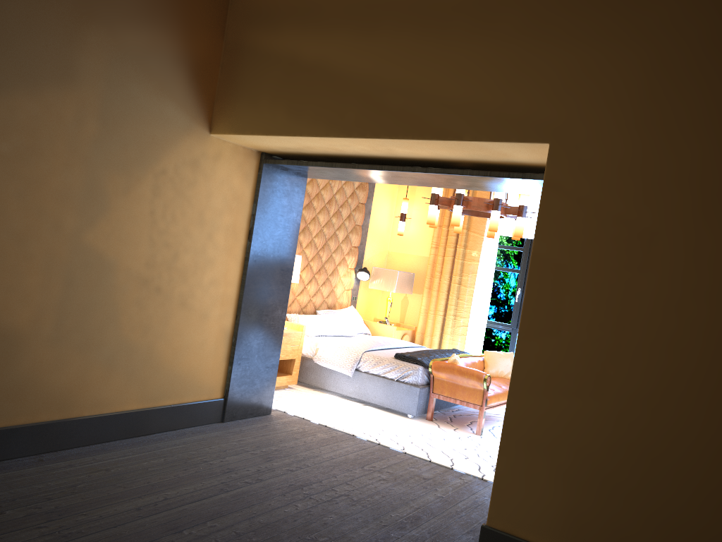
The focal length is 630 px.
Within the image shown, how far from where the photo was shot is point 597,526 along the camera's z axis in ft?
9.76

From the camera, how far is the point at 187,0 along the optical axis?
13.8 ft

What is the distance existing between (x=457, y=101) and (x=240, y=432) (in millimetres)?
2960

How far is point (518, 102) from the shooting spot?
3.31m

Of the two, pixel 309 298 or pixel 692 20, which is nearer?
pixel 692 20

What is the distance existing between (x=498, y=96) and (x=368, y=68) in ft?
2.92

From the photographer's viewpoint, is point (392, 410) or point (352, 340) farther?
point (352, 340)

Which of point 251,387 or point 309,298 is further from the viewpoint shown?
point 309,298

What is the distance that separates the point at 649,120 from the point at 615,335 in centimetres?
103

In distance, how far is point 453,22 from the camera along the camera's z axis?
3540mm

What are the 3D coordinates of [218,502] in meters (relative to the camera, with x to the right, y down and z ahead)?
(-0.80, 1.22, 3.50)

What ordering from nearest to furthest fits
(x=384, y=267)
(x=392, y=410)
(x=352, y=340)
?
(x=392, y=410)
(x=352, y=340)
(x=384, y=267)

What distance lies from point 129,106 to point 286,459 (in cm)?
258

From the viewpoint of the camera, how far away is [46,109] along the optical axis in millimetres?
3525

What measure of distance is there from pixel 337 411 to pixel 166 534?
10.1 feet

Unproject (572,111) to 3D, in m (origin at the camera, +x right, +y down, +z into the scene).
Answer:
(1.07, -0.87, 3.15)

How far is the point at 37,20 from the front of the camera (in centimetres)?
341

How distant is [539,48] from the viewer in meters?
3.26

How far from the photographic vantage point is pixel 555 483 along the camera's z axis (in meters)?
3.09

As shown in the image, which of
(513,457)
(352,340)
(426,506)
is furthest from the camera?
(352,340)

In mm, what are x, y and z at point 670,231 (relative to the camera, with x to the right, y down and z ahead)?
(1425, -241, 2881)

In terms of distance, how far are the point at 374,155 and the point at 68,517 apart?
285 centimetres

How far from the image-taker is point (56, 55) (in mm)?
3522
